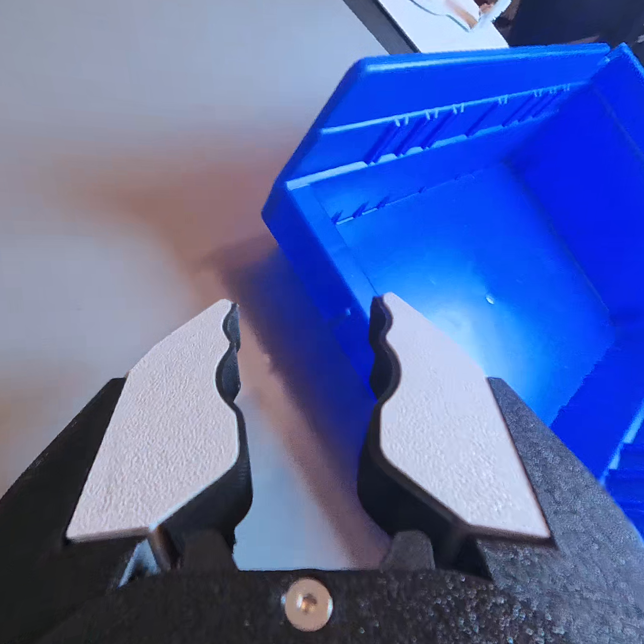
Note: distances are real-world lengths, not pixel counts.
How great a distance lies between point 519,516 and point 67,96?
0.816 ft

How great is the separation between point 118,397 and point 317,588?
0.06m

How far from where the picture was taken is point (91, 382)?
15.4cm

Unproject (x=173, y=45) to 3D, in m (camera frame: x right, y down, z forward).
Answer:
(-0.089, -0.165, 0.235)

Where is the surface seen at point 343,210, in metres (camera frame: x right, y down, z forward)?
(0.012, -0.063, 0.226)

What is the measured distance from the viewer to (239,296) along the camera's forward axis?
0.20 meters

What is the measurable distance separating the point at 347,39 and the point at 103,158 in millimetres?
233

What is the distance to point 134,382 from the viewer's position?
0.291 feet

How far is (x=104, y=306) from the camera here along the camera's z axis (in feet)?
0.55

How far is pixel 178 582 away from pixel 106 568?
0.52 inches

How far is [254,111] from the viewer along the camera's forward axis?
0.807 feet

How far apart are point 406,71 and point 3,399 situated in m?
0.19

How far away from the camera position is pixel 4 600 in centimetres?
5.1

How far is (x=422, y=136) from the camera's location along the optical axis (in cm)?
21.1

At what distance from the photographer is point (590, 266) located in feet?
1.15

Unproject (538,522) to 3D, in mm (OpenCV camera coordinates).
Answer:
(34, 32, 64)

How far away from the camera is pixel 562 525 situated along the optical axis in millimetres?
63

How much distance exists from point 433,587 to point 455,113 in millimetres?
218
